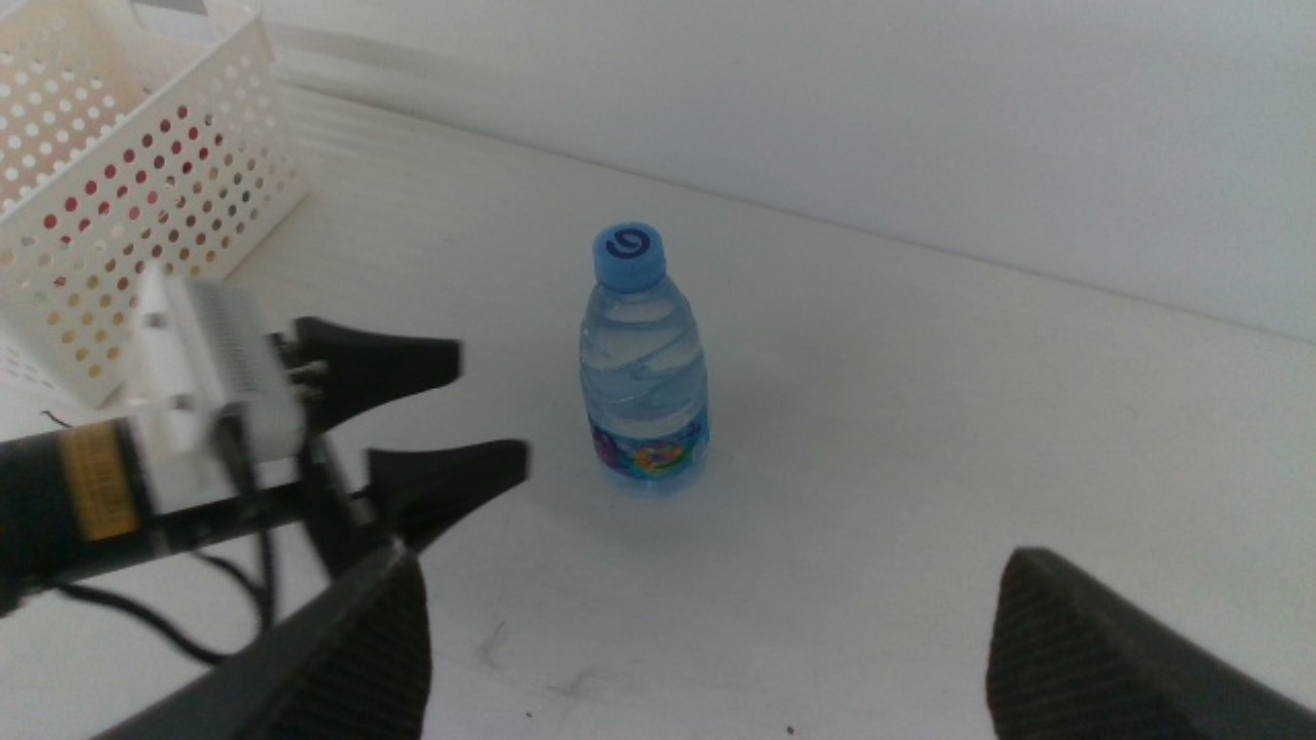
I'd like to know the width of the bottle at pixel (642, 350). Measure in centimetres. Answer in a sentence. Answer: Side to side, the width of the bottle at pixel (642, 350) is about 6.1 cm.
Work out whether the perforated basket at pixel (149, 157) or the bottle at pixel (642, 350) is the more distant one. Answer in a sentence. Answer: Out of the perforated basket at pixel (149, 157) and the bottle at pixel (642, 350), the one further from the camera is the perforated basket.
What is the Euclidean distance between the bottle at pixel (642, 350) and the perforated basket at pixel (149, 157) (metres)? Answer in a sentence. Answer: Taking depth into account, the bottle at pixel (642, 350) and the perforated basket at pixel (149, 157) are 0.344 m apart.
